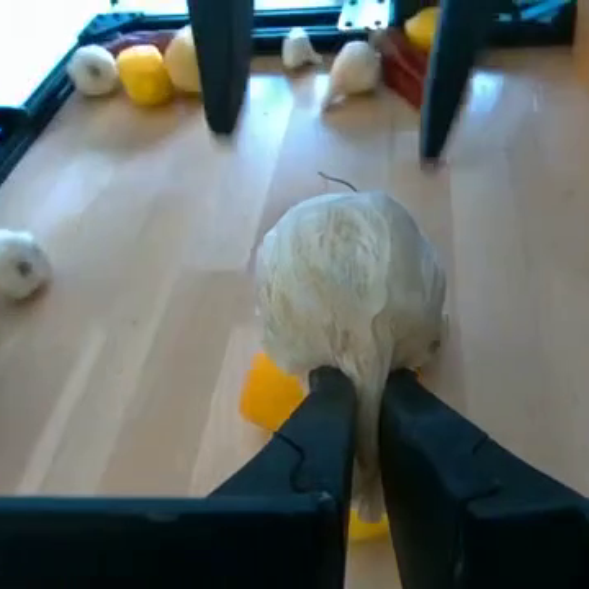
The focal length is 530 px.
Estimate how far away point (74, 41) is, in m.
0.589
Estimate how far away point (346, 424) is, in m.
0.079
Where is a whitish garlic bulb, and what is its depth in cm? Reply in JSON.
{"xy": [350, 280], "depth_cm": 10.8}
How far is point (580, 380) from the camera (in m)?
0.287
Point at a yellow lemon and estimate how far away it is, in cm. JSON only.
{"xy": [139, 62], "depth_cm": 49.9}
